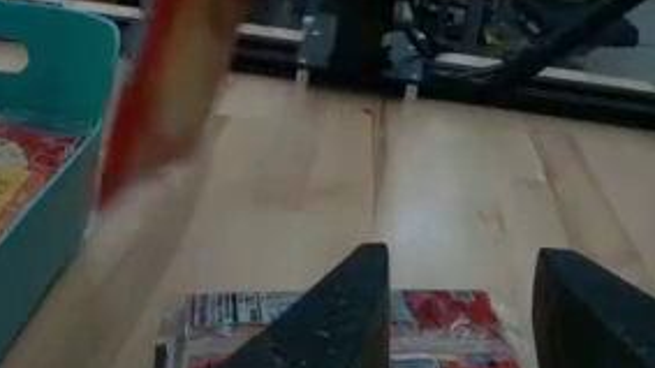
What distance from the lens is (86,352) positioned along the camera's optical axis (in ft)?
1.185

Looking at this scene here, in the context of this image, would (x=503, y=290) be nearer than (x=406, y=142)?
Yes

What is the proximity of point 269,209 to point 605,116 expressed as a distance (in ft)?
1.416

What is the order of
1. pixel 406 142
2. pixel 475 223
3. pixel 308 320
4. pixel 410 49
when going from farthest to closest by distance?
pixel 410 49 → pixel 406 142 → pixel 475 223 → pixel 308 320

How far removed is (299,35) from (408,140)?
247mm

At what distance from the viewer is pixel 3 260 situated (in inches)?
12.36

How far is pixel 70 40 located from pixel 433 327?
0.262 meters

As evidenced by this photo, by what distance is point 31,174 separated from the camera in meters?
0.395

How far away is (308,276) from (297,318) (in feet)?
1.188

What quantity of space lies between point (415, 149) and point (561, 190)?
12.7 centimetres

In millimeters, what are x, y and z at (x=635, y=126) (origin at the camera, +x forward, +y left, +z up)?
(768, -329, 61)

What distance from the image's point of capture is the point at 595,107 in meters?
0.763

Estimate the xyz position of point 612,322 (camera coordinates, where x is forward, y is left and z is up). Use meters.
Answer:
(0.076, -0.030, -0.014)

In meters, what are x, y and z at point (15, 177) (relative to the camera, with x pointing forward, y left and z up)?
(0.391, 0.154, 0.004)

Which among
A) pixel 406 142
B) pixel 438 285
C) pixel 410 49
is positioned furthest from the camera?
pixel 410 49

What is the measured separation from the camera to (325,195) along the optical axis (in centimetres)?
53.9

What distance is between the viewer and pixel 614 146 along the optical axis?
70.6 cm

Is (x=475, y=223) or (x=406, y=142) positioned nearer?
(x=475, y=223)

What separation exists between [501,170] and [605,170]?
105 mm

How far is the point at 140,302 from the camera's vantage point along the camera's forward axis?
40.1cm

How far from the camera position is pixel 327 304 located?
8.5 cm

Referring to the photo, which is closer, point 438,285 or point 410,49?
point 438,285

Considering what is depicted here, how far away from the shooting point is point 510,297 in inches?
17.54
